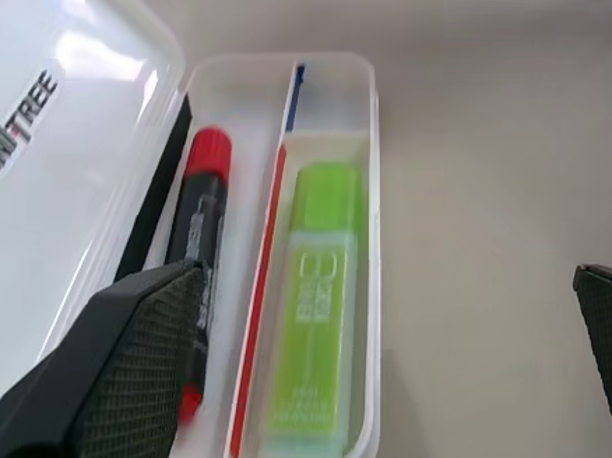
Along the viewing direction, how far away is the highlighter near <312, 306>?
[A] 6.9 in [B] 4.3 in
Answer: A
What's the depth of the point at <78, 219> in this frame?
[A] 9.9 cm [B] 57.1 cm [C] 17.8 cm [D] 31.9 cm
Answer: C
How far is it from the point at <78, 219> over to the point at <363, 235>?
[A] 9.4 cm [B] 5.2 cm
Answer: A
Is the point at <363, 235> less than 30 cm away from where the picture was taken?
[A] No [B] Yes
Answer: B
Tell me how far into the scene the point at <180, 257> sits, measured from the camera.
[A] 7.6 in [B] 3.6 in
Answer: A
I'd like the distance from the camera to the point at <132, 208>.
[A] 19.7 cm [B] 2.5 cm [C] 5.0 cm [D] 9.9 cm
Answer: A
